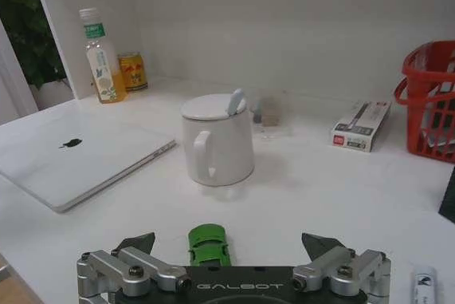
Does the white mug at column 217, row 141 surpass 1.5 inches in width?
Yes

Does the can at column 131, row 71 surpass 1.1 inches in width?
Yes

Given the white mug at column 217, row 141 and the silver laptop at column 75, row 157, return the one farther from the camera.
The silver laptop is further away.

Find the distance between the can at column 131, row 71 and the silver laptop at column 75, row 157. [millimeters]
The distance is about 344 millimeters.

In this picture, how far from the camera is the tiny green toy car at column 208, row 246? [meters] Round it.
Close to 0.27 meters.

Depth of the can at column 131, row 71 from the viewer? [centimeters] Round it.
Roughly 74 centimeters.

